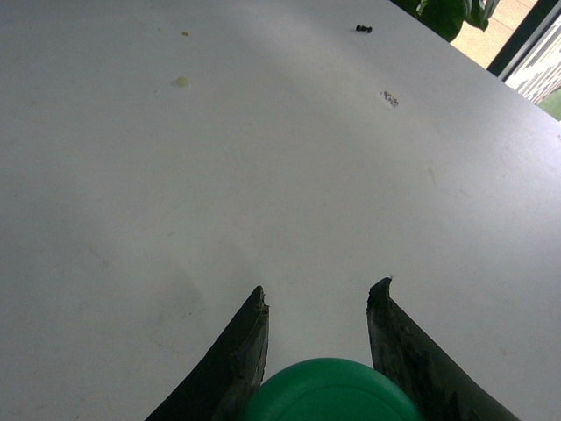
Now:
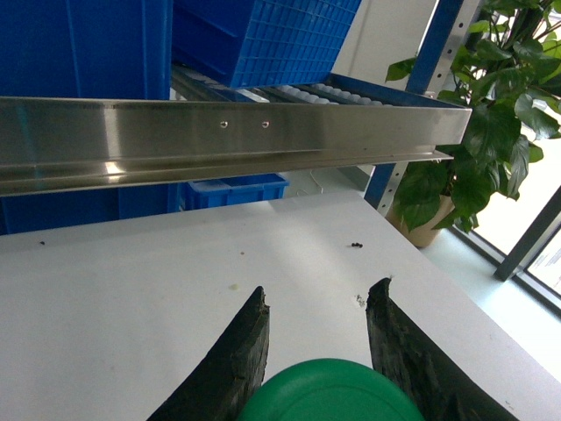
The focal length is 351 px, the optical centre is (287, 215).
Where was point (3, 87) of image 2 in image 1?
out of view
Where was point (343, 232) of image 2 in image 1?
[339, 13]
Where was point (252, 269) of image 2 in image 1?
[209, 57]
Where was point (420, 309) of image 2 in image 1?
[470, 108]
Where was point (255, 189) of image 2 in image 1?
hidden
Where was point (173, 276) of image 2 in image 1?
[52, 66]
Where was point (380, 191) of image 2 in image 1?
out of view
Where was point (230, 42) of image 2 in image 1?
out of view
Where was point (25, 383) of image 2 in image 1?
out of view
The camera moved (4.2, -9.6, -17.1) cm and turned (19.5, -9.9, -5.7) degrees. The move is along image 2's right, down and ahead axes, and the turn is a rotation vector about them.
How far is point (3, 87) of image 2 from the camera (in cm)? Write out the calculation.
Match in image 1: out of view, so can't triangulate
Estimated depth ≈ 32.5 cm
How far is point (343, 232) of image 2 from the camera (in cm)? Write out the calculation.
Match in image 1: (339, 13)
Lens distortion: small
With the camera's turn undone = (339, 13) rotated by (-19.5, 9.9, 5.7) degrees = (406, 154)
Shift in y = 154 − 232 = -78 px
Pixels from centre = 154 − 215 = -61 px
Depth = (focal length × move down − pixels from centre × move ahead) ÷ shift = (351 × (-9.6) − (-61) × (-17.1)) ÷ (-78) = (-3369.6 − 1043.1) ÷ (-78) = -4412.7 ÷ (-78) = 56.6 cm
